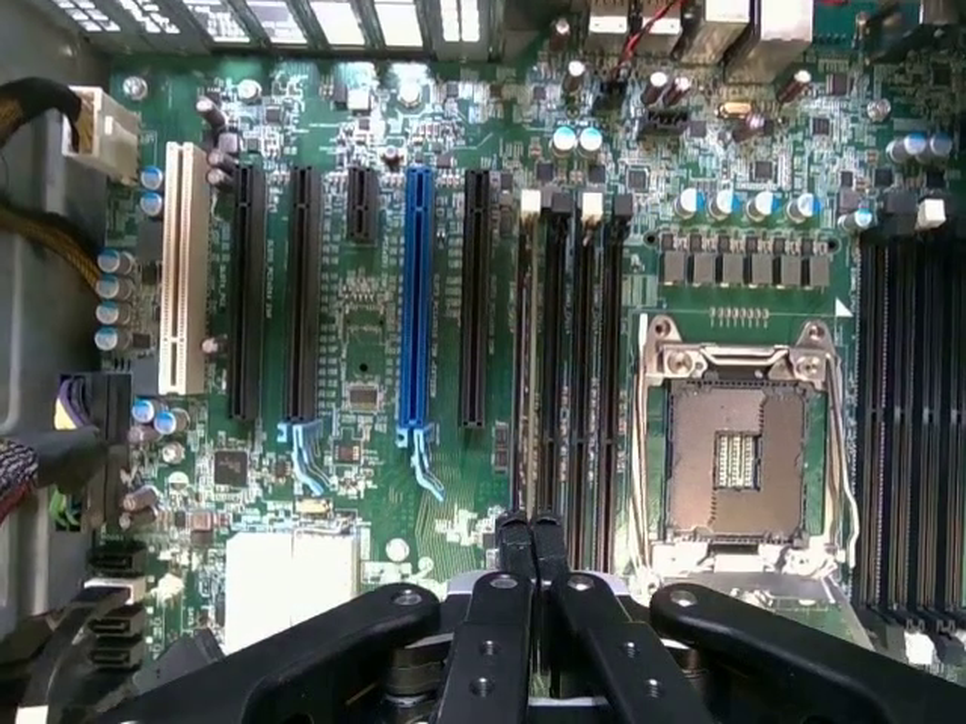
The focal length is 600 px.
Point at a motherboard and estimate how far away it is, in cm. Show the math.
Position in the image: (417, 300)
Opposite edges: (98, 334), (856, 323)
Apparent size = sqrt((856 - 98)^2 + (334 - 323)^2) = 758 px
True size ≈ 26.9 cm
Distance = focal length * true size / apparent size = 600 * 26.9 / 758 = 21.3 cm
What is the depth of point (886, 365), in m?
0.21
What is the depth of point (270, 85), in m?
0.21
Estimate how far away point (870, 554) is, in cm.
21.0
